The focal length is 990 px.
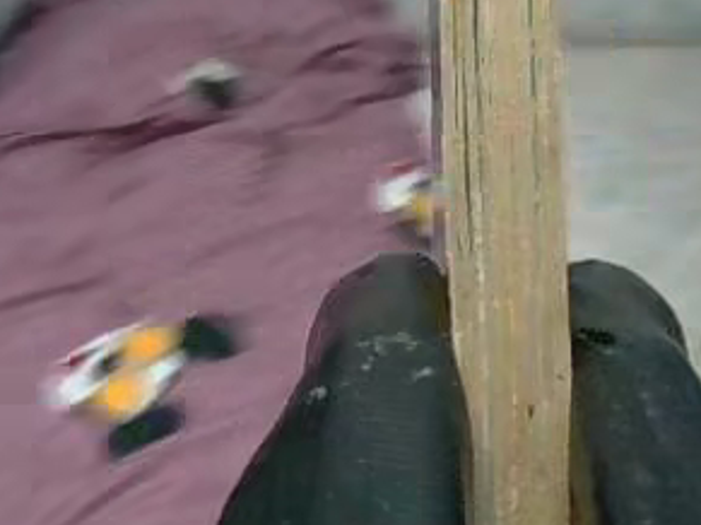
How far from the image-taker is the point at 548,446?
71mm

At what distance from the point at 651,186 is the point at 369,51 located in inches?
13.97

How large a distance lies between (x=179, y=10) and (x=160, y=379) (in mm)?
558

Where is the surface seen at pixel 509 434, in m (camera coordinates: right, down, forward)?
(0.012, 0.013, 0.071)

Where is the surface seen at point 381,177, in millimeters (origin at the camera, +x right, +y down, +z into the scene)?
(30, -80, 921)

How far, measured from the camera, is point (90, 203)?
34.75 inches

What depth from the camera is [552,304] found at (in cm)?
7.3

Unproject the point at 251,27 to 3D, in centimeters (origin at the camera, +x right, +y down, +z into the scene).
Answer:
(-10.9, -26.2, 110.1)

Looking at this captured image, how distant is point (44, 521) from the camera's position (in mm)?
588

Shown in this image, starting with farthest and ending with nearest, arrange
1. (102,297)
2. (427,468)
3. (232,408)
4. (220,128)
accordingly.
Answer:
(220,128) → (102,297) → (232,408) → (427,468)

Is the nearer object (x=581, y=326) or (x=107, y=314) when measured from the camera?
(x=581, y=326)

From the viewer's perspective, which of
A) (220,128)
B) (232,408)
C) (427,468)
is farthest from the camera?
(220,128)

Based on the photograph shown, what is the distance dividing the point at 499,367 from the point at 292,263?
0.73 meters

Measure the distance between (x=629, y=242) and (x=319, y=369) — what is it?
829 mm

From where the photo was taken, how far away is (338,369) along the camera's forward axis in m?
0.07

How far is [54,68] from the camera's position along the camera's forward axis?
3.370 ft

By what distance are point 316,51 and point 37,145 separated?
0.32 m

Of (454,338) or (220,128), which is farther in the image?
(220,128)

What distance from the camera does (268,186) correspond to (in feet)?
2.97

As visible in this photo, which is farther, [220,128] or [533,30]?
[220,128]

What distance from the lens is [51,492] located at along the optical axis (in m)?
0.61

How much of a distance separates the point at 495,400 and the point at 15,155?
0.93 meters

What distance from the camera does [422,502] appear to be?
0.200 ft
